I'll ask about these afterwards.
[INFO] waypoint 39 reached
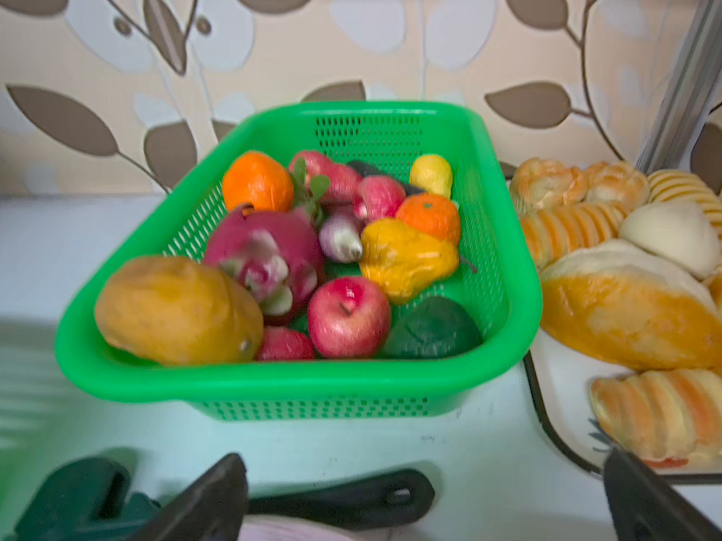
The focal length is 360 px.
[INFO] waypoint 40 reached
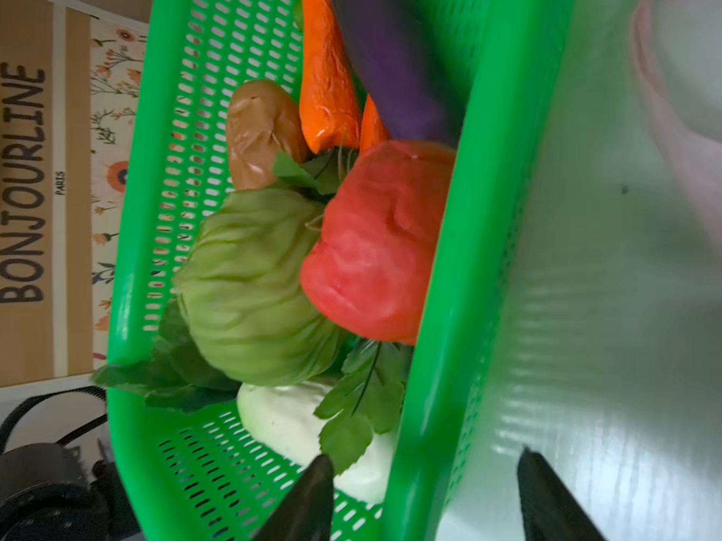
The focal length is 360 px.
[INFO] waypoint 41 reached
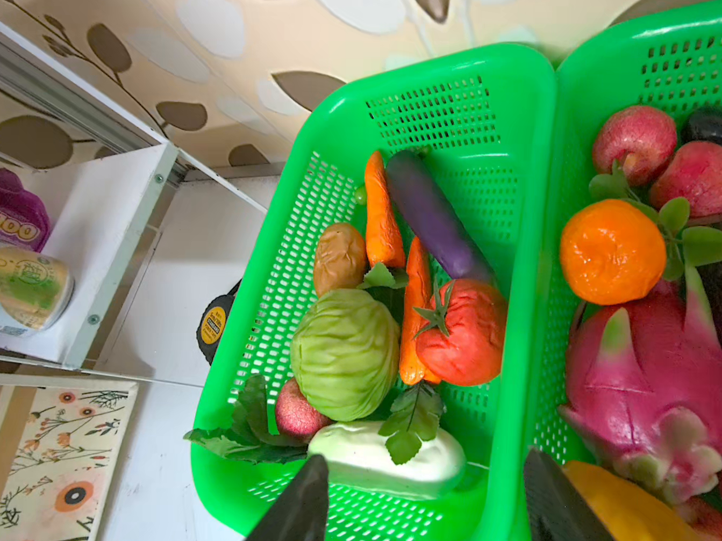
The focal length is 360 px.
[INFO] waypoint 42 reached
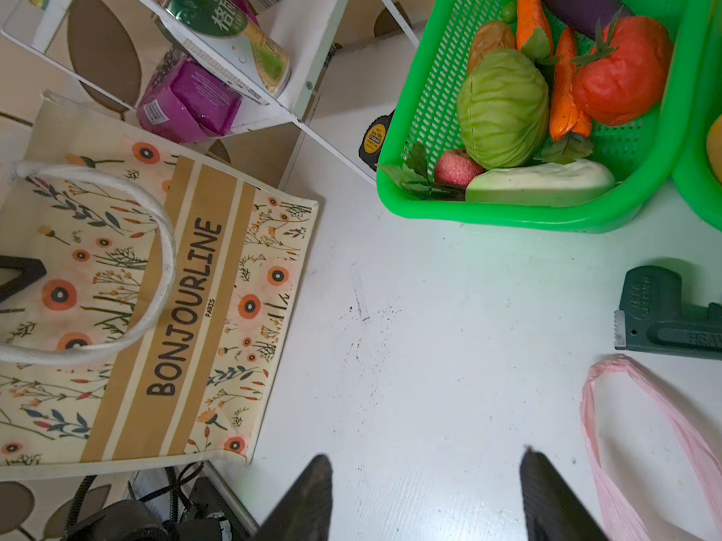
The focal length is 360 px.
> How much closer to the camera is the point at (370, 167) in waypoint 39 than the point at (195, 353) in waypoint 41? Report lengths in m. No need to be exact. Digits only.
0.07
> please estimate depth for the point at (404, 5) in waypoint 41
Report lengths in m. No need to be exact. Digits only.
0.30
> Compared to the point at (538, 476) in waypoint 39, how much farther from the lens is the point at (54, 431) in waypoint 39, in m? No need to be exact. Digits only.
0.08
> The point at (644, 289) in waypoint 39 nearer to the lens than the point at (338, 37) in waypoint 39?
Yep
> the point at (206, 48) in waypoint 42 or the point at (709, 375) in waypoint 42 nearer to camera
point at (709, 375) in waypoint 42
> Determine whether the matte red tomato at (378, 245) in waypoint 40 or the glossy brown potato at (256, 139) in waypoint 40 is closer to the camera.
matte red tomato
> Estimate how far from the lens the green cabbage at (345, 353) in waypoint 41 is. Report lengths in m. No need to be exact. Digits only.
0.27
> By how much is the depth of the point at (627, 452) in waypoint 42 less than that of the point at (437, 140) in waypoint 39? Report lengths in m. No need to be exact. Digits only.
0.21
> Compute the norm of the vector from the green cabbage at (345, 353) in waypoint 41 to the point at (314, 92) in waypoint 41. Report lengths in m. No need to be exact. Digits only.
0.30
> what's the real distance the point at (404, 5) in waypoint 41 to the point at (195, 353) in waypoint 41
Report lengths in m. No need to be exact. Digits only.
0.45
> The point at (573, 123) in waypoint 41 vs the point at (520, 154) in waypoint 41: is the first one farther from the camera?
Nope
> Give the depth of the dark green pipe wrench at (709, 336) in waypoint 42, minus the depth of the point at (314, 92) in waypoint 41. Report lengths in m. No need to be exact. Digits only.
-0.23
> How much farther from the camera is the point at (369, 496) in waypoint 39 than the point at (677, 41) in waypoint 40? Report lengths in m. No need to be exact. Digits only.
0.09
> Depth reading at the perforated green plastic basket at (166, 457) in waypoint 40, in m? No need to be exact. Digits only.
0.24
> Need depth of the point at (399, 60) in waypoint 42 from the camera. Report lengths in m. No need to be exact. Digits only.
0.59
